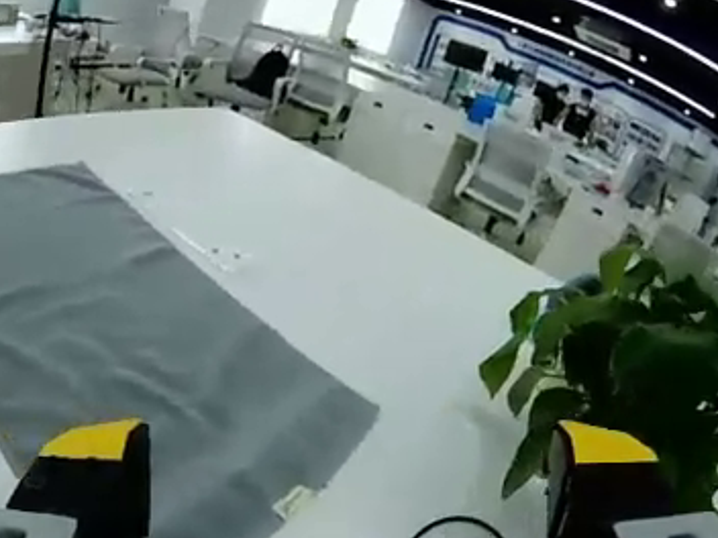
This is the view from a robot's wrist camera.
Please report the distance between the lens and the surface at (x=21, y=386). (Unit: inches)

12.0 in

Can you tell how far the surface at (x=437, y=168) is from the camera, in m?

2.688 m

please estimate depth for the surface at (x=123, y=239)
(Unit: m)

0.553 m

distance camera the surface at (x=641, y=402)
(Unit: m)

0.258 m

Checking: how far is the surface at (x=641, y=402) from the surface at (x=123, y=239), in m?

0.636 m

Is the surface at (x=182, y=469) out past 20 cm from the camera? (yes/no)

yes

